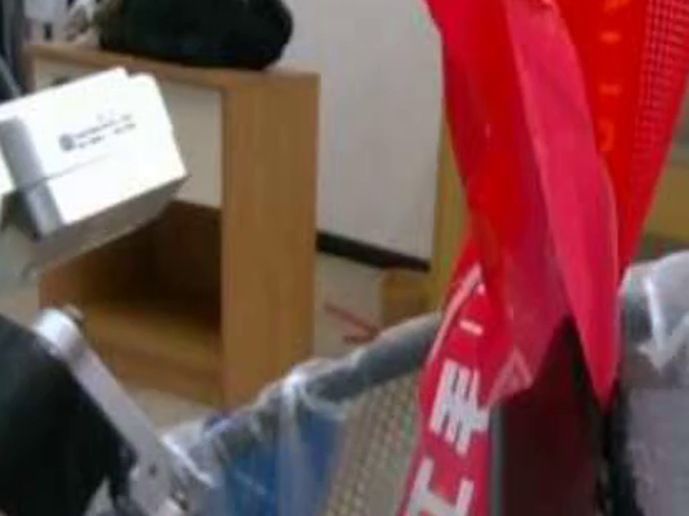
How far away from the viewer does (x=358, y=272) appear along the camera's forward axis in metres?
2.239

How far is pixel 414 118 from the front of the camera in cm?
217.3

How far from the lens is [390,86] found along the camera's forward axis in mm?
2206

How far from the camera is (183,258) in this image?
5.869 feet

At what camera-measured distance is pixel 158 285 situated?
5.938 ft

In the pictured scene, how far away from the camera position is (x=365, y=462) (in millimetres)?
224

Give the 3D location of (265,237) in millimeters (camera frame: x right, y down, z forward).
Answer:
(-129, -25, 1499)

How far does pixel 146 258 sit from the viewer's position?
70.82 inches

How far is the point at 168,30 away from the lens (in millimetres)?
1426

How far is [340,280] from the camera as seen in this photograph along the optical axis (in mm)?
2175

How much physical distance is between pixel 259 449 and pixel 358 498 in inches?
1.27

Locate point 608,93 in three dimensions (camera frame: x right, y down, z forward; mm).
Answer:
(39, -19, 118)

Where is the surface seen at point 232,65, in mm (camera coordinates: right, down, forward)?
(-176, -241, 1463)
